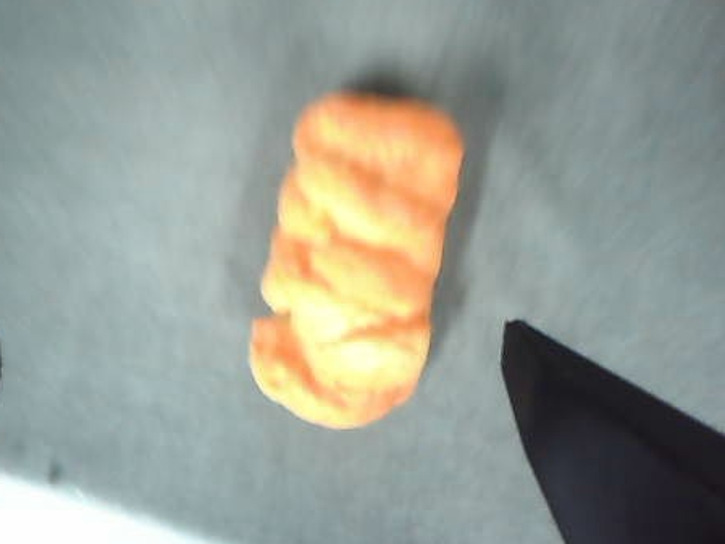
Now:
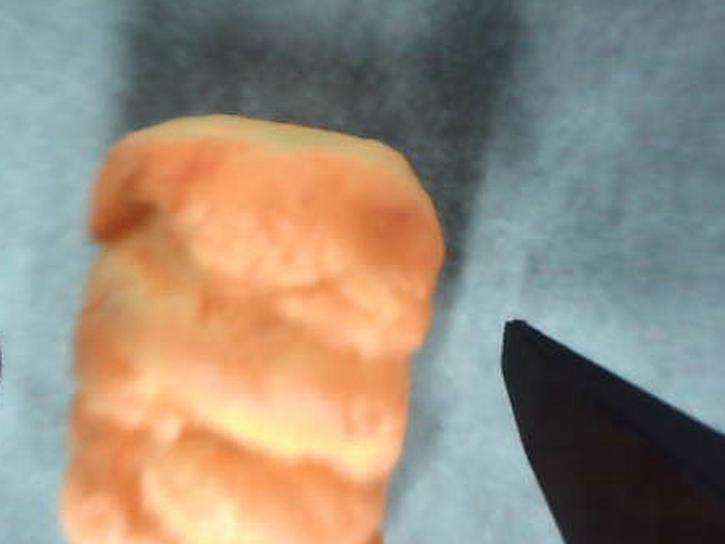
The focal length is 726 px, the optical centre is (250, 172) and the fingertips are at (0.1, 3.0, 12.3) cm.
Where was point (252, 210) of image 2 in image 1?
[374, 130]
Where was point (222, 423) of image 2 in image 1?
[352, 228]
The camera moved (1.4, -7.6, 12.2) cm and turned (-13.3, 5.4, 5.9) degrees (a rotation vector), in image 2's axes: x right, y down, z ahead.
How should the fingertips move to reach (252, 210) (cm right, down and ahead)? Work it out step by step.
Match in image 1: (374, 130)
Lens distortion: small
With the camera's turn undone = (374, 130) rotated by (13.3, -5.4, -5.9) degrees = (294, -53)
Shift in y = -53 - 210 = -263 px
Pixels from centre = -53 - 172 = -225 px
Depth = (focal length × move down - pixels from centre × move ahead) / shift = (726 × (-7.6) - (-225) × 12.2) / (-263) = (-5517.6 - (-2745)) / (-263) = -2772.6 / (-263) = 10.5 cm
Right of the camera = (x - centre x) × depth / focal length = (252 - 250) × 10.5 / 726 = 0.0 cm
Down from the camera = (y - centre y) × depth / focal length = (210 - 172) × 10.5 / 726 = 0.5 cm
Offset = (right, down, depth) - fingertips = (0.0, 0.5, 10.5) - (0.1, 3.0, 12.3) = (-0.1, -2.5, -1.8) cm
Between the fingers? no
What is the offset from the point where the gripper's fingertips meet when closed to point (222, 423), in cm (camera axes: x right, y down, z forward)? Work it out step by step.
Match in image 1: (352, 228)
Lens distortion: small
With the camera's turn undone = (352, 228) rotated by (13.3, -5.4, -5.9) degrees = (280, 52)
Shift in y = 52 - 423 = -371 px
Pixels from centre = 52 - 172 = -120 px
Depth = (focal length × move down - pixels from centre × move ahead) / shift = (726 × (-7.6) - (-120) × 12.2) / (-371) = (-5517.6 - (-1464)) / (-371) = -4053.6 / (-371) = 10.9 cm
Right of the camera = (x - centre x) × depth / focal length = (222 - 250) × 10.9 / 726 = -0.4 cm
Down from the camera = (y - centre y) × depth / focal length = (423 - 172) × 10.9 / 726 = 3.8 cm
Offset = (right, down, depth) - fingertips = (-0.4, 3.8, 10.9) - (0.1, 3.0, 12.3) = (-0.5, 0.8, -1.4) cm
Between the fingers? yes
